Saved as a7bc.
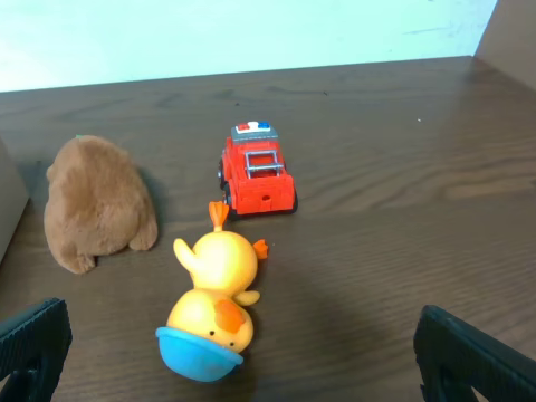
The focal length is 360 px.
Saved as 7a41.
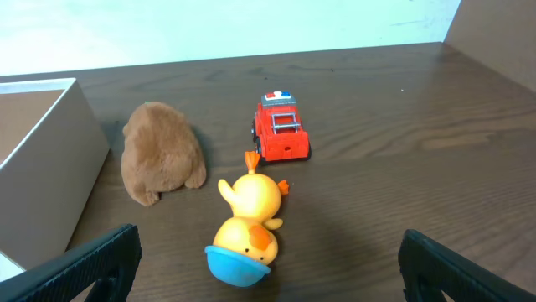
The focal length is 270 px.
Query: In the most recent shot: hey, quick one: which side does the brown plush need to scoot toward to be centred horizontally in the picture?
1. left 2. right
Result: 2
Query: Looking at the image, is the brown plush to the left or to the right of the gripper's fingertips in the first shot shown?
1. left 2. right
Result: 1
